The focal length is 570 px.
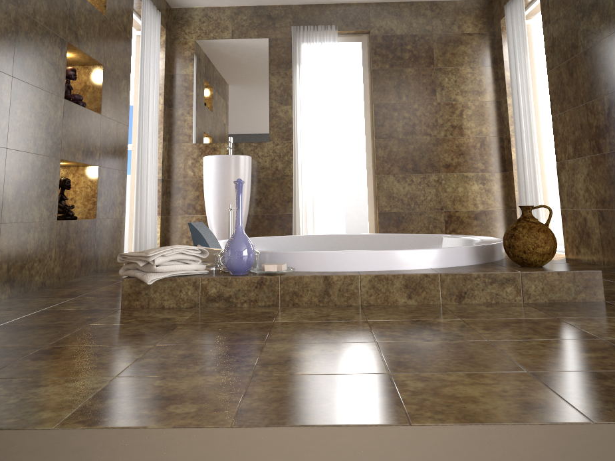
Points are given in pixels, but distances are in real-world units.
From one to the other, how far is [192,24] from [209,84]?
67 centimetres

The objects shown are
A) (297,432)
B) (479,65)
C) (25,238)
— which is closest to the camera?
(297,432)

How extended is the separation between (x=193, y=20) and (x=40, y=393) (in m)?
4.97

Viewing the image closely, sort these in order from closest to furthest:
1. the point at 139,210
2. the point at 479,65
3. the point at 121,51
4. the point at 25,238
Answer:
the point at 25,238
the point at 121,51
the point at 139,210
the point at 479,65

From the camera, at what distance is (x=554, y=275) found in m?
2.48

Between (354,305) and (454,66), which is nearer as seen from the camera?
(354,305)

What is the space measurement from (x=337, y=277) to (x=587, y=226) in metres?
2.38

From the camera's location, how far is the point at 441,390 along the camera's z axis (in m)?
1.37

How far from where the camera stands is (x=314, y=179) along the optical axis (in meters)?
5.68

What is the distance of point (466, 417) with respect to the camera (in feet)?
3.94

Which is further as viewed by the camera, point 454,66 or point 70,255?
point 454,66

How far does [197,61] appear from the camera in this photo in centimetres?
566

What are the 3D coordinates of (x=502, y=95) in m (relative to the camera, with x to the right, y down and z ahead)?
(1.93, -1.31, 5.55)

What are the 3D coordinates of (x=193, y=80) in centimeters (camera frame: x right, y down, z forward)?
(-116, -151, 568)

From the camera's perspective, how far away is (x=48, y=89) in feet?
10.3

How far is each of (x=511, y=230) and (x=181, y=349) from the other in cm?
159

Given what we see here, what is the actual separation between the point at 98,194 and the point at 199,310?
1888 millimetres

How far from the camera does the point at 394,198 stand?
5679 mm

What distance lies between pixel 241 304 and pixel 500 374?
50.2 inches

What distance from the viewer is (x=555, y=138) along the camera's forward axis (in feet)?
14.4

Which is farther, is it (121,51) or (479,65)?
(479,65)

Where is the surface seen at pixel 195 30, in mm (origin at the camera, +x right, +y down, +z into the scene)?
(-1168, -2041, 5660)

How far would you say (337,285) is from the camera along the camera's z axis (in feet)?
8.23
